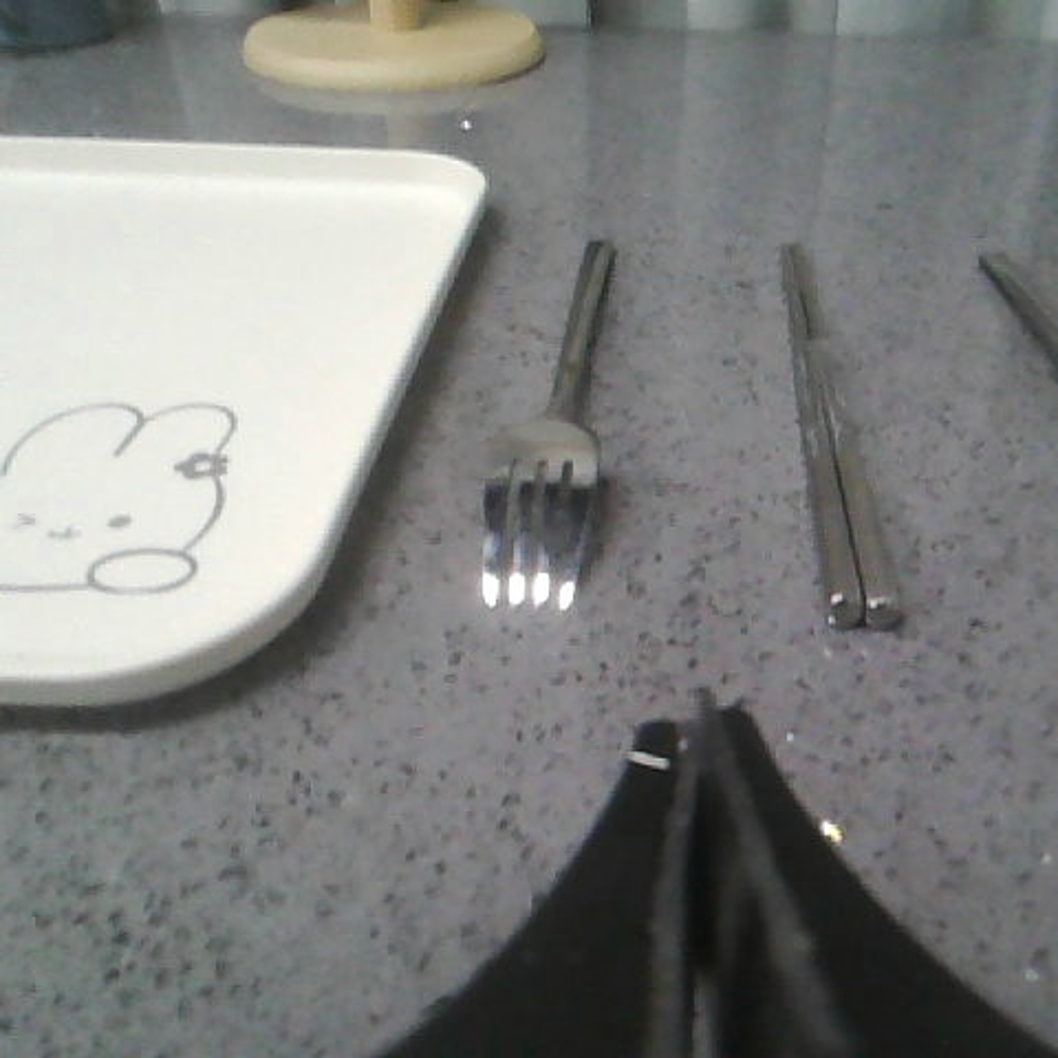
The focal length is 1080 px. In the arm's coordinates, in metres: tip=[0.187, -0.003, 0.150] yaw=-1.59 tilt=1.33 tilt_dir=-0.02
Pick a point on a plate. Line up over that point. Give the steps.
Plate: at (210, 314)
Where the gripper would land: (715, 1048)
Error right in the picture: about -0.139 m
Error up in the picture: about 0.210 m
Picture right, in the arm's axes = (cos(yaw), sin(yaw)) = (cos(-1.59), sin(-1.59)) = (-0.019, -1.000)
Picture up, in the arm's axes = (-sin(yaw), cos(yaw)) = (1.000, -0.019)
Move = error right * picture right + error up * picture up = -0.139 * (-0.019, -1.000) + 0.210 * (1.000, -0.019) = (0.213, 0.135) m
Target = tip + move = (0.187, -0.003) + (0.213, 0.135) = (0.400, 0.132) m
Length of the move = sqrt(0.213^2 + 0.135^2) = 0.252 m
Lined up to begin with (within 0.02 m)? 0.252 >= 0.02, so no
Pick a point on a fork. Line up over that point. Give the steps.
Fork: at (543, 483)
Where the gripper would land: (715, 1048)
Error right in the picture: about -0.033 m
Error up in the picture: about 0.114 m
Picture right, in the arm's axes = (cos(yaw), sin(yaw)) = (cos(-1.59), sin(-1.59)) = (-0.019, -1.000)
Picture up, in the arm's axes = (-sin(yaw), cos(yaw)) = (1.000, -0.019)
Move = error right * picture right + error up * picture up = -0.033 * (-0.019, -1.000) + 0.114 * (1.000, -0.019) = (0.115, 0.031) m
Target = tip + move = (0.187, -0.003) + (0.115, 0.031) = (0.302, 0.028) m
Length of the move = sqrt(0.115^2 + 0.031^2) = 0.119 m
Lined up to begin with (within 0.02 m)? 0.119 >= 0.02, so no
